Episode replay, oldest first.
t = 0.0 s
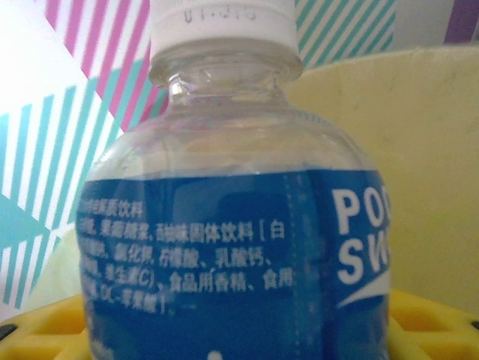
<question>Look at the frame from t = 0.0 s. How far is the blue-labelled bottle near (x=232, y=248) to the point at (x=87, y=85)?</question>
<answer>14.4 centimeters</answer>
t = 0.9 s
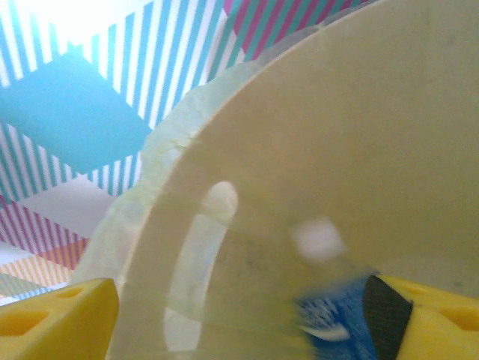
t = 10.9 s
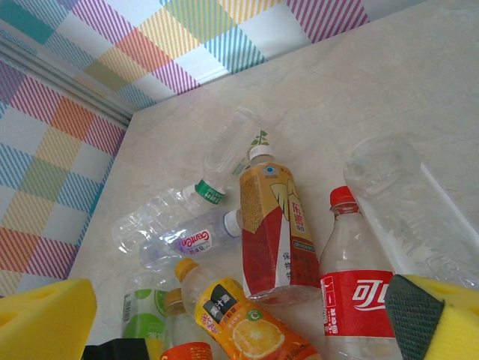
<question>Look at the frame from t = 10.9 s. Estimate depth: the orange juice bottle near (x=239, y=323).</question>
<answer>27.2 centimeters</answer>
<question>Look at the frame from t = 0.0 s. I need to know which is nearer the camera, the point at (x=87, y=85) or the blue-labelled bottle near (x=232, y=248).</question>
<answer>The blue-labelled bottle near (x=232, y=248)</answer>
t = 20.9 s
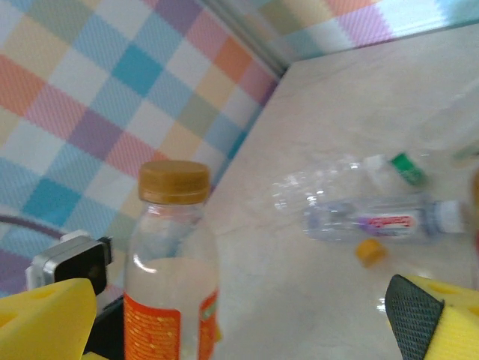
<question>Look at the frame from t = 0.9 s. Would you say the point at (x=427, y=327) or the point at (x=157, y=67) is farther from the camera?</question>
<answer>The point at (x=157, y=67)</answer>
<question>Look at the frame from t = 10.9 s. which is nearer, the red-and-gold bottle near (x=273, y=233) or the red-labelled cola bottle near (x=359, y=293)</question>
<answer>The red-labelled cola bottle</answer>
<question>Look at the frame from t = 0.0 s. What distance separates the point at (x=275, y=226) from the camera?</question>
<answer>4.7 centimeters</answer>
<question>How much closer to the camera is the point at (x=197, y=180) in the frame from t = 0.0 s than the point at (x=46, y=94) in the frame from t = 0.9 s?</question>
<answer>14.3 centimeters</answer>
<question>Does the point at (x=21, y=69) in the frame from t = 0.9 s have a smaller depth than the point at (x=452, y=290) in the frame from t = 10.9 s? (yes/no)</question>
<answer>No</answer>
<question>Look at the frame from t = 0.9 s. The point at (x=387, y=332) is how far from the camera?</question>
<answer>8.0 centimeters</answer>
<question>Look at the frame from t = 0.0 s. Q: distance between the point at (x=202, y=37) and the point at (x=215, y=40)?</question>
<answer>0.3 centimeters</answer>
